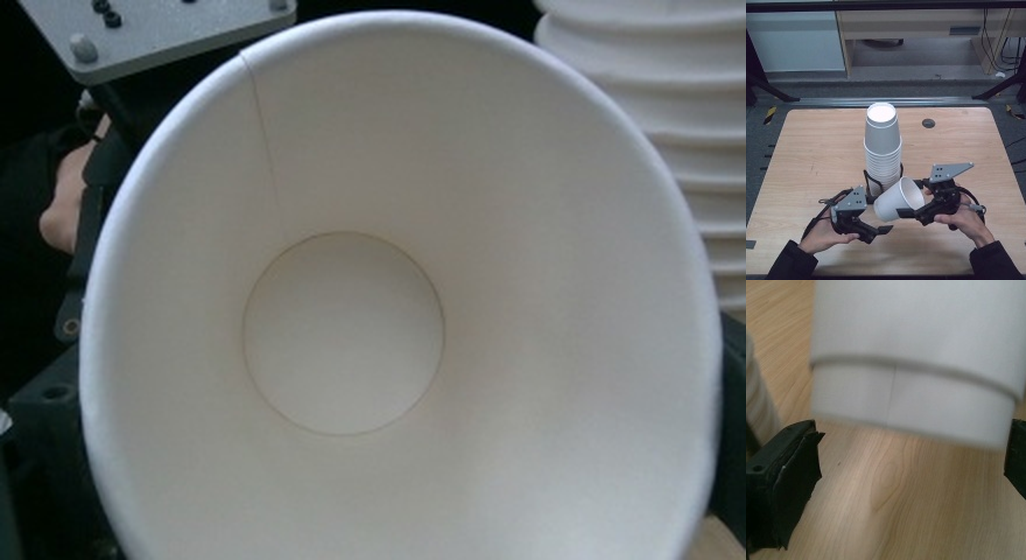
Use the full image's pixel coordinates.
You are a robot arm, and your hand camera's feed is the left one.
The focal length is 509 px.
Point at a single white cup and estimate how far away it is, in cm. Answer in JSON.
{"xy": [372, 327], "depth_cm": 12.9}
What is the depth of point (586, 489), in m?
0.083
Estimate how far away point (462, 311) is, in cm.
12.3
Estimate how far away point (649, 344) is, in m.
0.077
